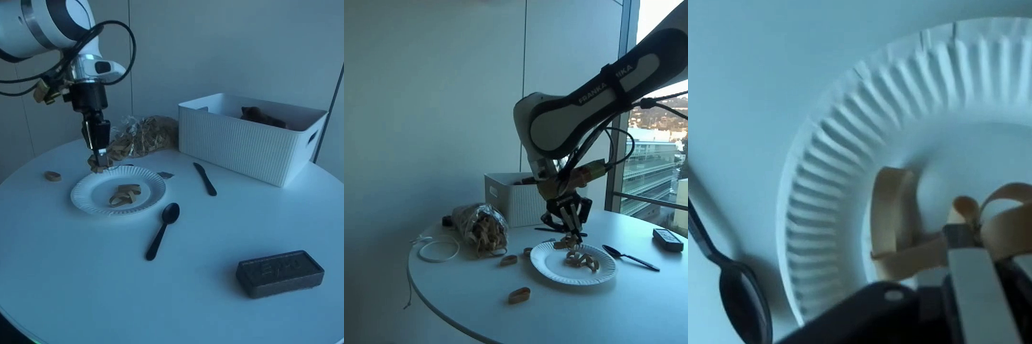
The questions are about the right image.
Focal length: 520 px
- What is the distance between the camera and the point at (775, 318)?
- The depth is 32.4 centimeters.
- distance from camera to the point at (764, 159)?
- 30.0 centimeters, roughly.
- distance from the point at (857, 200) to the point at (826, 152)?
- I'd say 3.2 centimeters.
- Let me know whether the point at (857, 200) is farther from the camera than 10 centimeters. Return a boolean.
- true
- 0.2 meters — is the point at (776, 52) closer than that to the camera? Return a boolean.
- false
